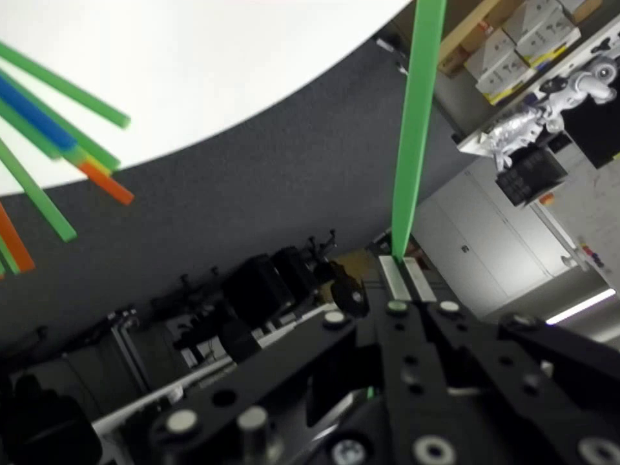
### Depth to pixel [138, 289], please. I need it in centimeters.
325.3cm

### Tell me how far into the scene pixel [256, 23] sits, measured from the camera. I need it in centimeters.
55.0cm

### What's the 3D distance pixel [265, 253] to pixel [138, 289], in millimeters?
1357mm

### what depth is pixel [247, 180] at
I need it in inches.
106.7in

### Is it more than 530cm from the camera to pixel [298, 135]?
No

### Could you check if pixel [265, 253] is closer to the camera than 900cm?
Yes

